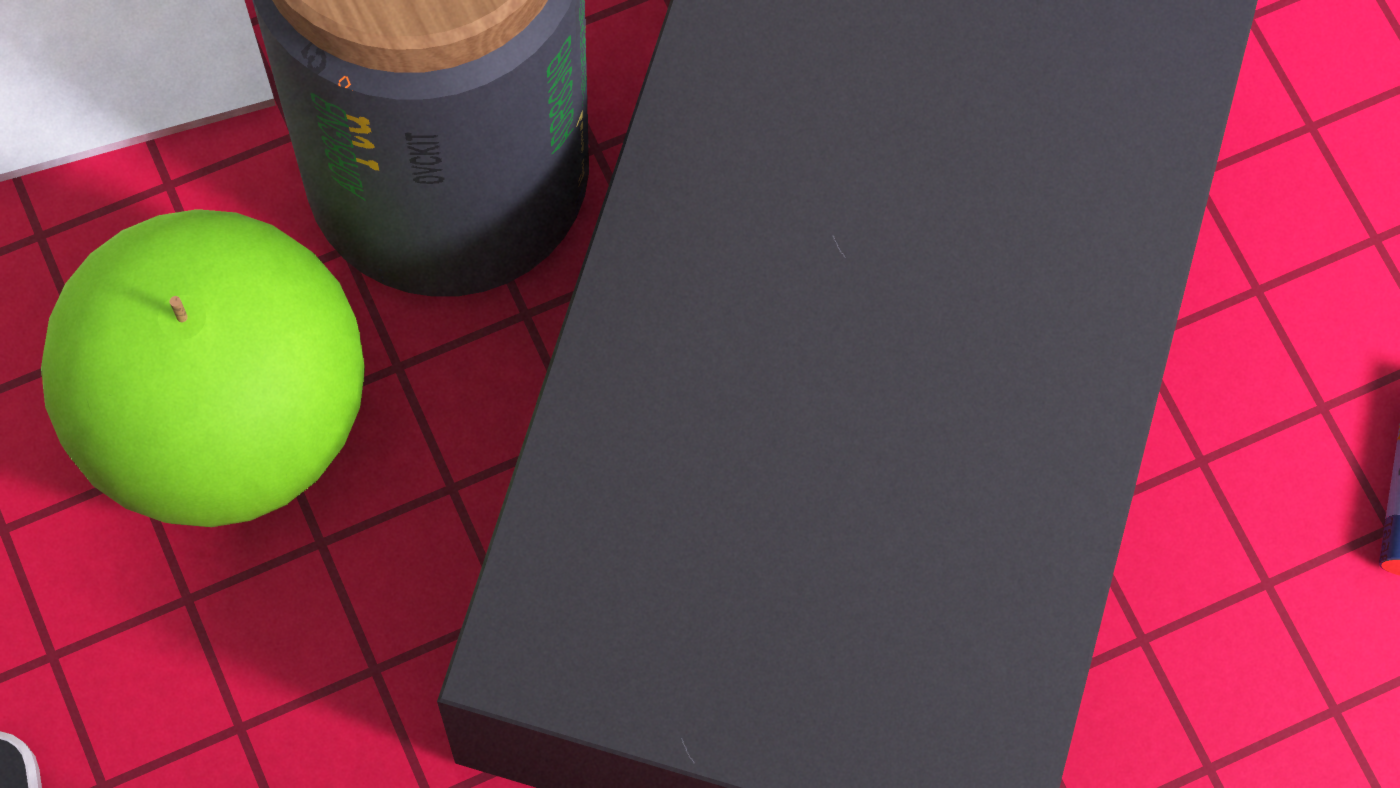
camera to the point at (998,635) distance pls
In cm, please. Just the number.
=> 59.6
Does the point at (38,269) fall at a range of less than 90 cm from the camera?
=> yep
For my depth test, please say which of the point at (379,301) and the point at (818,549) is the farther object.
=> point at (379,301)
The point at (989,683) — depth, in cm? Just the number.
=> 59.2
